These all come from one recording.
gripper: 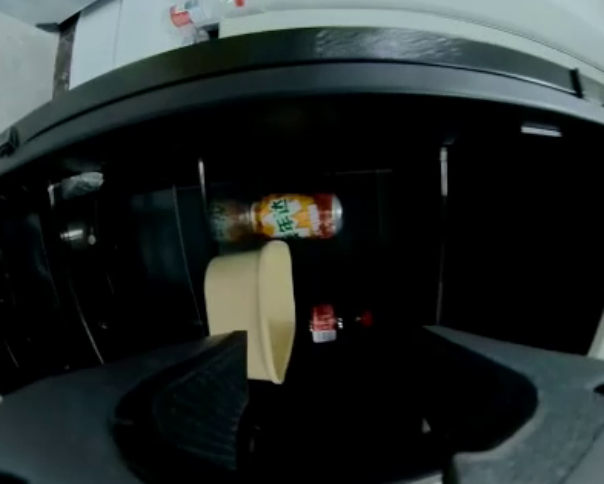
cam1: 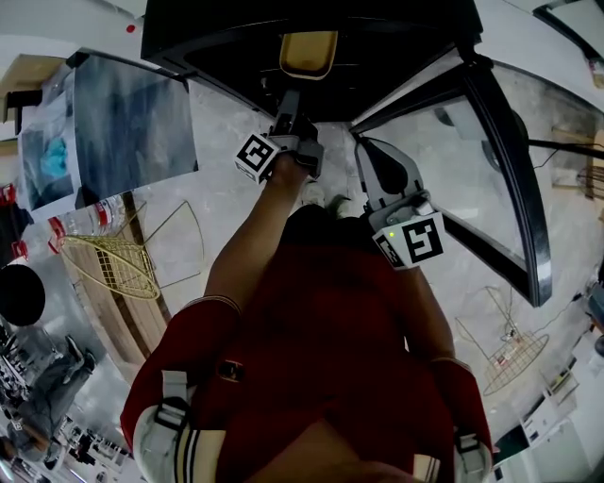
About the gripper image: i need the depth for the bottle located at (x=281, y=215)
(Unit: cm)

30.7

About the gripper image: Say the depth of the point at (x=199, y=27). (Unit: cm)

51.3

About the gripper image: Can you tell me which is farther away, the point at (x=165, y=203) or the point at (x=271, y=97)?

point at (x=165, y=203)

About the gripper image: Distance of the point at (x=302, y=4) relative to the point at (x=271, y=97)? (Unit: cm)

74.8

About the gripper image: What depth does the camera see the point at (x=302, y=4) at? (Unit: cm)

48.6

